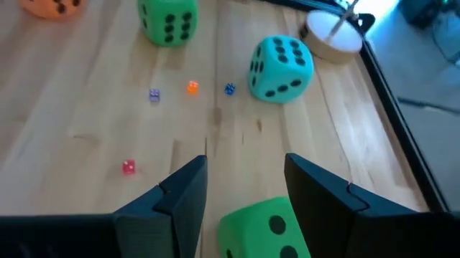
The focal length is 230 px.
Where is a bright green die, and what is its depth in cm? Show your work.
Position in the image: (168, 16)
Edges: (141, 23), (196, 23)
Size in the image = 196 - 141 = 55 px
Real size ≈ 9.3 cm
Distance from the camera = focal length * real size / size in the image = 230 * 9.3 / 55 = 38.9 cm
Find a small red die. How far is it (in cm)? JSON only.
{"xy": [128, 163], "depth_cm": 27.5}
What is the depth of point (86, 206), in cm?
25.2
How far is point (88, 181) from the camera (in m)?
0.266
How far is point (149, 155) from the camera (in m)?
0.299
